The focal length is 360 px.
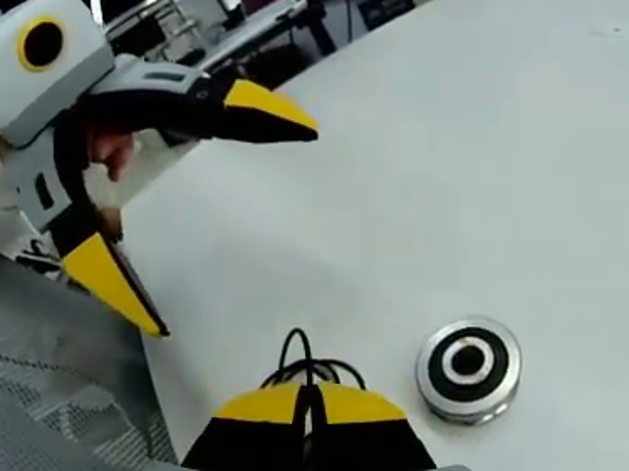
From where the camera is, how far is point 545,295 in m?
0.137

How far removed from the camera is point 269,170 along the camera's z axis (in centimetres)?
34.5

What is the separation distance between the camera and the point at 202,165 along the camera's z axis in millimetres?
448

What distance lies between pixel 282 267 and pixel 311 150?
0.478 ft

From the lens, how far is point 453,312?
0.515 ft

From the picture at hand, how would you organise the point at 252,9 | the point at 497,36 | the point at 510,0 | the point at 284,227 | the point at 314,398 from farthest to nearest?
the point at 252,9, the point at 510,0, the point at 497,36, the point at 284,227, the point at 314,398

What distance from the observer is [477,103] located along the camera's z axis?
265 millimetres

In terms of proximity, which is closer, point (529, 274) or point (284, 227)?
point (529, 274)

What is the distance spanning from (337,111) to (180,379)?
0.305 metres

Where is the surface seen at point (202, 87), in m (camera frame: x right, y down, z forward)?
(-0.056, -0.073, 0.160)

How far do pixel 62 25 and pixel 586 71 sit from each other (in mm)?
384

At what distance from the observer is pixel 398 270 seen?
7.49 inches

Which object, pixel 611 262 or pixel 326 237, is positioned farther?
pixel 326 237

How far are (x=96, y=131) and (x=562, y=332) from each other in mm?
263

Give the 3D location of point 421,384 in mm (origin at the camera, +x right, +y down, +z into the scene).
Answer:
(41, 58, 124)

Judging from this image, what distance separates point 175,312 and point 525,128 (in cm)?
29.4

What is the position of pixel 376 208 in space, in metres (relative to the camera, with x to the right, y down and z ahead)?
(0.041, -0.018, 0.234)

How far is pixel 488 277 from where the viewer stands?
160 mm

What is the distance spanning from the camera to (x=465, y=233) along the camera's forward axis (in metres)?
0.185

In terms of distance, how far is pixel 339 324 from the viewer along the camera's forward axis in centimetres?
18.4

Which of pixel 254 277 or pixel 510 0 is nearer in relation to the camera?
pixel 254 277

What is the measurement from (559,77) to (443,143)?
0.136 meters

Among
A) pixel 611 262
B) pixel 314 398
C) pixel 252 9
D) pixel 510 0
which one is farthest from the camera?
pixel 252 9
